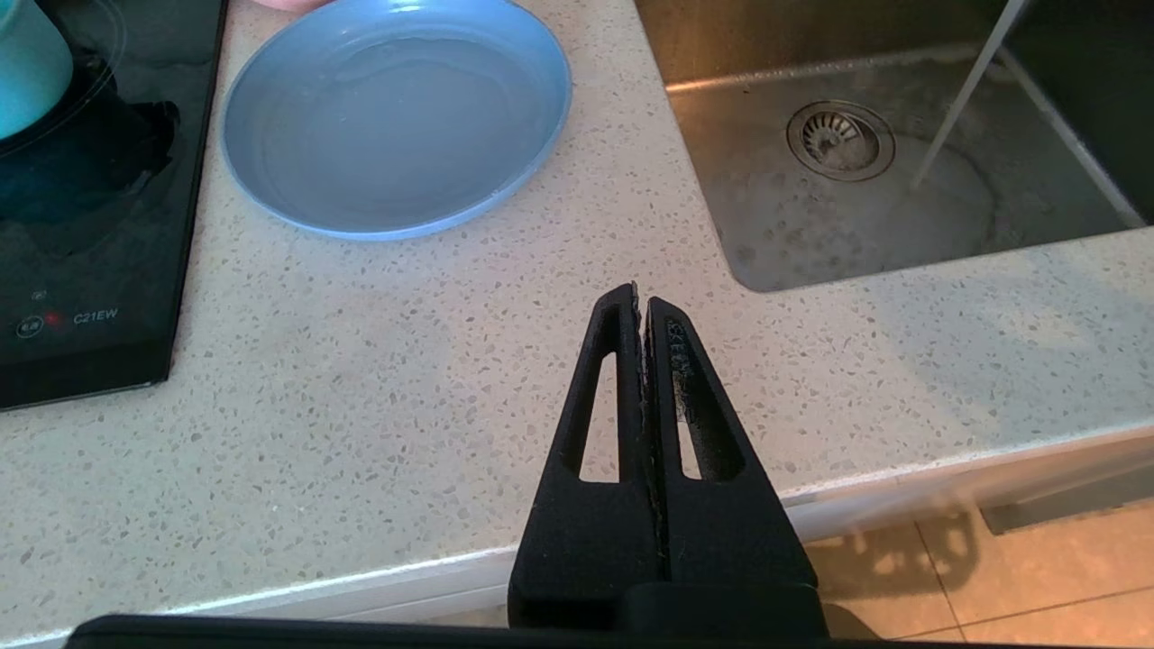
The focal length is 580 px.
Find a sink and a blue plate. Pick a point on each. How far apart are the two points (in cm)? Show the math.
Sink: at (901, 217), depth ≈ 56.5 cm
Blue plate: at (396, 118), depth ≈ 36.5 cm
Offset across the image ≈ 43.1 cm
Depth offset = 56.5 − 36.5 = 20.0 cm
Distance = √(offset across the image² + depth offset²) = √(43.1² + 20.0²) = 47.5 cm
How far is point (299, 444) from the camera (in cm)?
26.9
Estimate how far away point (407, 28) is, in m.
0.391
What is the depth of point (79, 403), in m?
0.282
